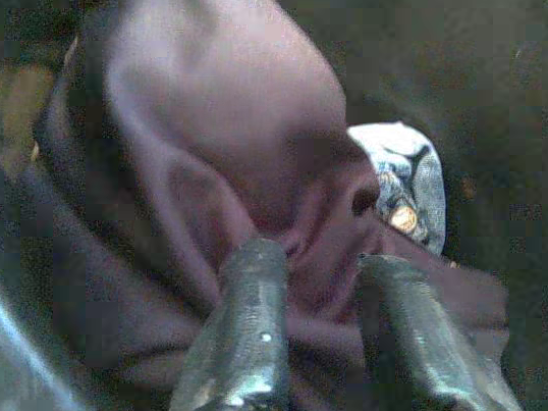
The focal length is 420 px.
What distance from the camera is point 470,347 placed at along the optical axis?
62 mm

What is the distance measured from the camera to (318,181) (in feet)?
0.494

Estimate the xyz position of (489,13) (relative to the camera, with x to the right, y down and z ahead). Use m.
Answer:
(0.136, -0.121, 0.261)

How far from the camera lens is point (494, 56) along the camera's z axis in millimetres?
272

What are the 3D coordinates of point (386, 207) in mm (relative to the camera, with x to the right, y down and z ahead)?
(80, 2, 293)

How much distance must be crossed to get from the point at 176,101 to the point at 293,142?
0.041 metres

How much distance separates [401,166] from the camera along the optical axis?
0.299 metres

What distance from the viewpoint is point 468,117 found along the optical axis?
30.1cm

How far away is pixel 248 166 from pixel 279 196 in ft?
0.051

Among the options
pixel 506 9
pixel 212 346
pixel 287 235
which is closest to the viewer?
pixel 212 346

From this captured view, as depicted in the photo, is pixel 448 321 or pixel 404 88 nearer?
pixel 448 321

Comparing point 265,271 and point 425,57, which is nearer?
point 265,271

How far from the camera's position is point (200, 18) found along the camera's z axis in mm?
141

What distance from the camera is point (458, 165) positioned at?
0.311 metres

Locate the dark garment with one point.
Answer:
(220, 129)

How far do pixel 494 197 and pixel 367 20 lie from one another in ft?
0.512

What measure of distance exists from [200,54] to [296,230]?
6.6cm

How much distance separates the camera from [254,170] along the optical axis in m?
0.137
